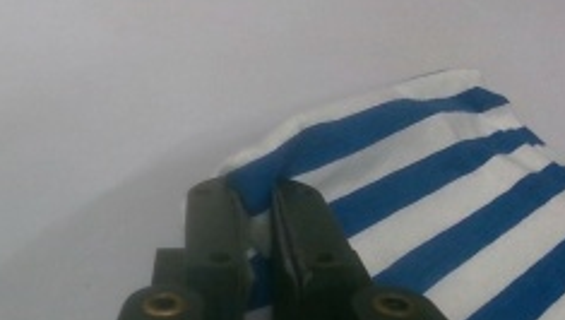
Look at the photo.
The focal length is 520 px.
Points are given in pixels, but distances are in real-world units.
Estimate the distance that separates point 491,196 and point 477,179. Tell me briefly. 0.7 centimetres
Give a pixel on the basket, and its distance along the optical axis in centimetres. I can't spot any basket.
